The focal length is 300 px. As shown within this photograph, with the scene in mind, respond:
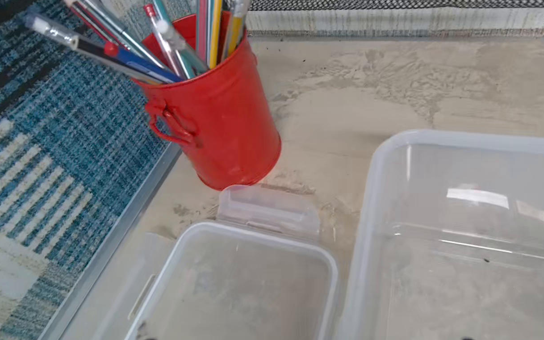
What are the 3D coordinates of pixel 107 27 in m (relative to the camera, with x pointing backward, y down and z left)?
(-0.217, -0.087, 0.106)

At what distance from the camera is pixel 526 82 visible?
0.910 feet

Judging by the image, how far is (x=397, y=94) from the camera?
314 mm

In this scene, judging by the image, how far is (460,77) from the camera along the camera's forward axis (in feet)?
1.00

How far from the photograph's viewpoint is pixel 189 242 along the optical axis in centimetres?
27.5

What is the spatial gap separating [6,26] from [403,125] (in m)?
0.35

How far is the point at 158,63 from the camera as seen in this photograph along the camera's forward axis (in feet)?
0.76

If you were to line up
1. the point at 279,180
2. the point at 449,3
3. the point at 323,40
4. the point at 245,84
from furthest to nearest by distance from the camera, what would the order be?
1. the point at 323,40
2. the point at 449,3
3. the point at 279,180
4. the point at 245,84

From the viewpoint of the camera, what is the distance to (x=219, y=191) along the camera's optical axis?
0.31 m

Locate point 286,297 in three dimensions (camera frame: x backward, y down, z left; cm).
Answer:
(-21.7, 8.8, -1.2)

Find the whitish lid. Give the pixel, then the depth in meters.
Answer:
(239,329), 0.215 meters

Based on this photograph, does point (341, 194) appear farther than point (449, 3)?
No

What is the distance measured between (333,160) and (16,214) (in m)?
0.28

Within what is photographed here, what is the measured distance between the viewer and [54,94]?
1.039ft

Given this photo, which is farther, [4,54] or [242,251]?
[4,54]

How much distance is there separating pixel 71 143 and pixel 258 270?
0.758 feet

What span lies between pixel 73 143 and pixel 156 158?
8.7 cm

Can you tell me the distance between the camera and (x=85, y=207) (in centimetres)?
33.8
